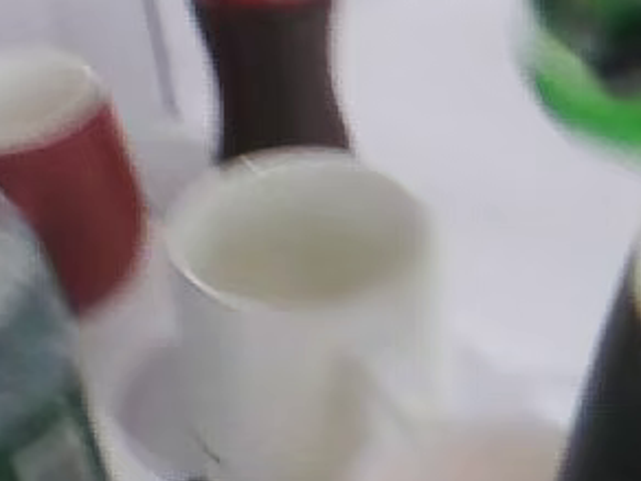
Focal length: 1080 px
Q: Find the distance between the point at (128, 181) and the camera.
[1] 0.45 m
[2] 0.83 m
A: [1] 0.45 m
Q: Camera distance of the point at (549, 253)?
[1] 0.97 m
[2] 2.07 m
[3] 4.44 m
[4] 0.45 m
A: [4] 0.45 m
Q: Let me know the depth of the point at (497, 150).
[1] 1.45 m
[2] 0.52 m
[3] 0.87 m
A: [2] 0.52 m
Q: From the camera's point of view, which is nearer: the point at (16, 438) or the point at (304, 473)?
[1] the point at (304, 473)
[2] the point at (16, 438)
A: [2] the point at (16, 438)
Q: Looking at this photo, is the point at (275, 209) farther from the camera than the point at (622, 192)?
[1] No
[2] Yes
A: [1] No
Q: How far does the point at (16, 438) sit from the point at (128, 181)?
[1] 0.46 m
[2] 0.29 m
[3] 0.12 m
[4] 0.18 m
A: [4] 0.18 m
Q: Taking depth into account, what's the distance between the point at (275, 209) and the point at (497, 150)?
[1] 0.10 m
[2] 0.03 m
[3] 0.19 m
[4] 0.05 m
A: [3] 0.19 m
